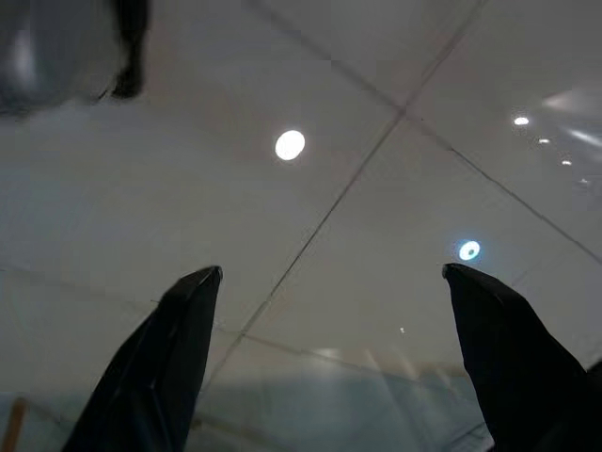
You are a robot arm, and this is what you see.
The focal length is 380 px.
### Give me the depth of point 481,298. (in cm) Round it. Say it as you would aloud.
nine centimetres

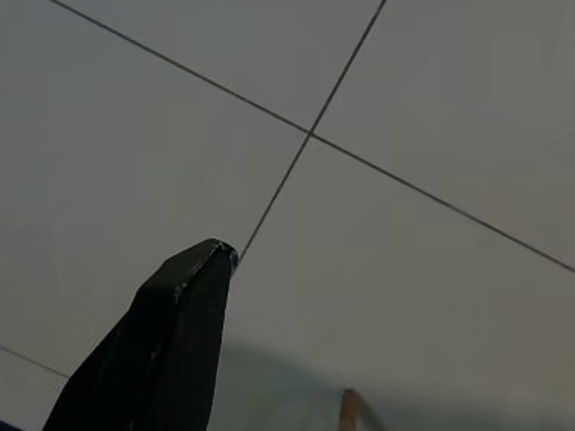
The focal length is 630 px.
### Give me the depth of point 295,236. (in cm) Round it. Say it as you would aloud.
seventy-nine centimetres

